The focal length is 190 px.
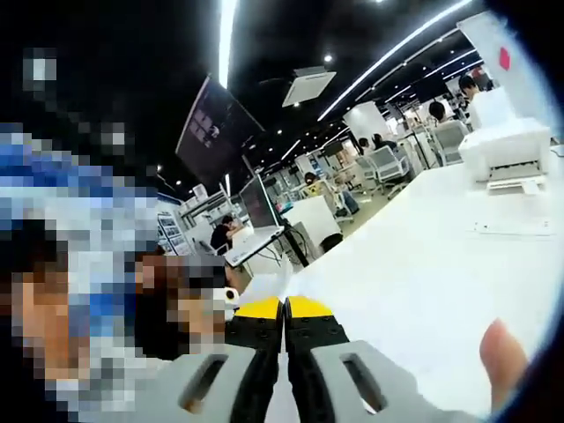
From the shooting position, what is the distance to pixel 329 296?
16.52 inches

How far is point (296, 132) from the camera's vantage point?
482.2 centimetres

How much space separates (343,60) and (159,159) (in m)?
4.11

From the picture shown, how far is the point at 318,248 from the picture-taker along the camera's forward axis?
2097 mm

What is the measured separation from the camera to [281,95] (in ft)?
9.73

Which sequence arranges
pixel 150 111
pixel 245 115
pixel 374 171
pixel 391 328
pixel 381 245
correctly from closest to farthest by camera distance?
1. pixel 391 328
2. pixel 381 245
3. pixel 245 115
4. pixel 150 111
5. pixel 374 171

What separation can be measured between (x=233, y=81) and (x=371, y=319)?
297.9 cm

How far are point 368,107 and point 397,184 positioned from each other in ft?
12.40

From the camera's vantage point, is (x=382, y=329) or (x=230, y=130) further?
(x=230, y=130)

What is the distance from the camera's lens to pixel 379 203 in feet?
10.04

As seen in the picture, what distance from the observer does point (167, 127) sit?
7.637 feet

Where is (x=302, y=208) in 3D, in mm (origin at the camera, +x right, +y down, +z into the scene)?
(230, -64, 2132)

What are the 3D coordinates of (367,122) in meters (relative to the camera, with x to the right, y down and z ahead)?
(2.713, -2.931, 4.939)

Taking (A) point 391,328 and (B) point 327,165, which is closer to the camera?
(A) point 391,328

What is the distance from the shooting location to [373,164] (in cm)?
302.4

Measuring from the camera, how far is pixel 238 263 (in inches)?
26.61

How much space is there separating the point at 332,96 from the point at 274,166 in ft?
8.10
